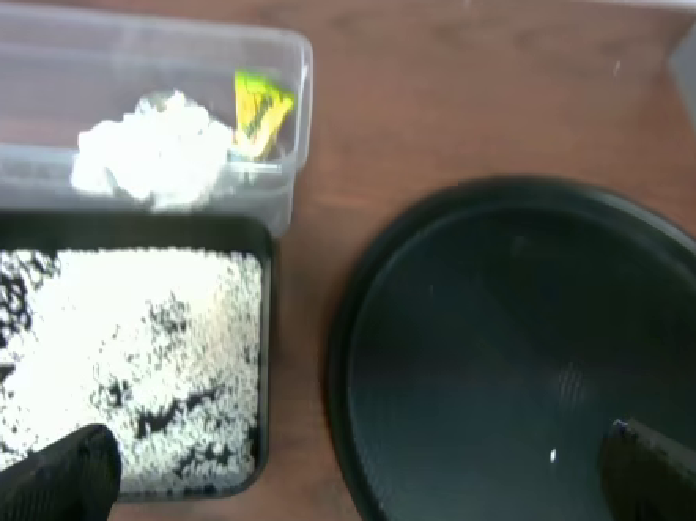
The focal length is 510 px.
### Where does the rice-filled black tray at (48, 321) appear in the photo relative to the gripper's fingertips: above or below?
above

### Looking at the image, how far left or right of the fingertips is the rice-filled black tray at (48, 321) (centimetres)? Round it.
21 cm left

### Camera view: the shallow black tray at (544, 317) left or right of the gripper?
right

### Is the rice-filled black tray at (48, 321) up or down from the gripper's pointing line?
down

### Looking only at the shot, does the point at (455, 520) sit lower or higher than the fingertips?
lower

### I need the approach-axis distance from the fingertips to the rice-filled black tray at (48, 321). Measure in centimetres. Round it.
roughly 22 cm

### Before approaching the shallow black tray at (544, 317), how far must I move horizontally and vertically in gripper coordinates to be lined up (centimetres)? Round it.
14 cm right, 14 cm down

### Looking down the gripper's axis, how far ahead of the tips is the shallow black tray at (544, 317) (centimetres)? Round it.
roughly 27 cm

